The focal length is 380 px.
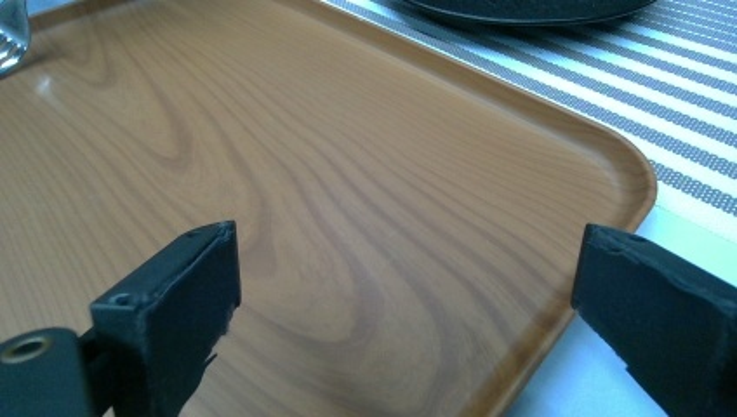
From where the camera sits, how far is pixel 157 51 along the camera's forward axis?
252 mm

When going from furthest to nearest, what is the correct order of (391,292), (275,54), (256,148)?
(275,54), (256,148), (391,292)

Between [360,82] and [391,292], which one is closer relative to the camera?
[391,292]

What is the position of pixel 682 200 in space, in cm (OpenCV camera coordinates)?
(13.3, -0.3, 15.9)

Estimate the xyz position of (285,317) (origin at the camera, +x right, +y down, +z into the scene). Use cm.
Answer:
(-2.8, 3.7, 13.0)

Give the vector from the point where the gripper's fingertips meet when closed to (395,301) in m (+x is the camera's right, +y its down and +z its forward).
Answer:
(0.001, 0.026, 0.019)

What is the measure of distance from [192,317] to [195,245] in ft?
0.04

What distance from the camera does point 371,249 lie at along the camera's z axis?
5.72 inches

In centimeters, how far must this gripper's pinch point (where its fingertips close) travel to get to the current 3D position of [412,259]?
3.3

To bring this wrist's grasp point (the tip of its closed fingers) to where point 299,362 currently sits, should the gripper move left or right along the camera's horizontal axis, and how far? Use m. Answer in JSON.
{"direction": "left", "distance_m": 0.030}

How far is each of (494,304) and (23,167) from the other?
0.23 metres

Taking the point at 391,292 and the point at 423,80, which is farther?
the point at 423,80

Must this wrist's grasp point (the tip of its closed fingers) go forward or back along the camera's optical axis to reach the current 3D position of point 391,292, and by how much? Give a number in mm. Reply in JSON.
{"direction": "forward", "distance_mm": 21}

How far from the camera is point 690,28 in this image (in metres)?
0.25

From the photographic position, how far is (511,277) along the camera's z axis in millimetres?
135

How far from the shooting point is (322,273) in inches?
5.50

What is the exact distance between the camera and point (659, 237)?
148 mm

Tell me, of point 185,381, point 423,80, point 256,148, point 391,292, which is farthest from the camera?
point 423,80

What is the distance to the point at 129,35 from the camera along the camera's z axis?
26.8 cm

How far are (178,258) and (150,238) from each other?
0.10 metres

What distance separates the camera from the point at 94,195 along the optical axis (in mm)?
171

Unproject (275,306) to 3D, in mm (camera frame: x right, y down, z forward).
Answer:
(-32, 35, 132)

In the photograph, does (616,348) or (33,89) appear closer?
(616,348)

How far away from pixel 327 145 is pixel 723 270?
0.17 m

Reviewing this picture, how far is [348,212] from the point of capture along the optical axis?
15.7cm

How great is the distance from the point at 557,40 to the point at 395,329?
0.728 ft

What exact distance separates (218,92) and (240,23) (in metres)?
0.09
